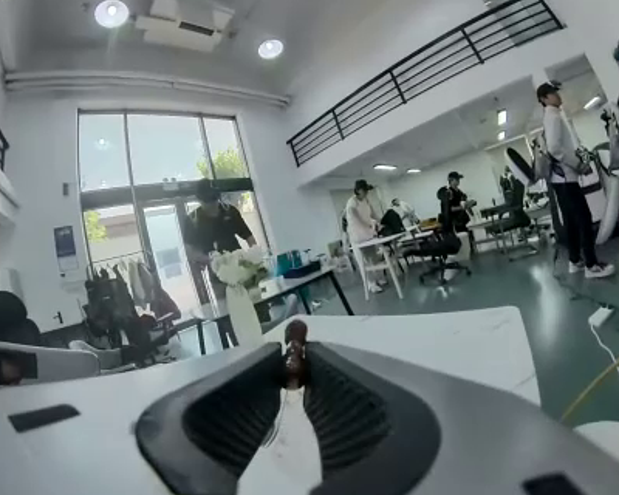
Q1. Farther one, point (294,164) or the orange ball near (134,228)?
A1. There isn't an orange ball in this view.

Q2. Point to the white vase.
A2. (243,299)

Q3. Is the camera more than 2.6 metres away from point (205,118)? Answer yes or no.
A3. Yes

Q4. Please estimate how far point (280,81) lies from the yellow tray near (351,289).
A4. I can't spot any yellow tray.

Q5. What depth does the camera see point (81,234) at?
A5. It's 2.60 metres away.

